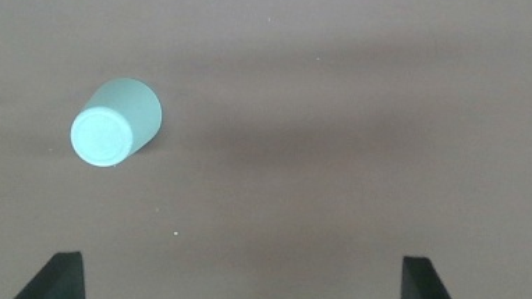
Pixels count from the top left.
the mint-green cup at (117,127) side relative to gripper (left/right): Left
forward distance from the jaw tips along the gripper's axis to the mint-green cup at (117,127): 0.316 m
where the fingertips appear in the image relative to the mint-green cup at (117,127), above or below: Below
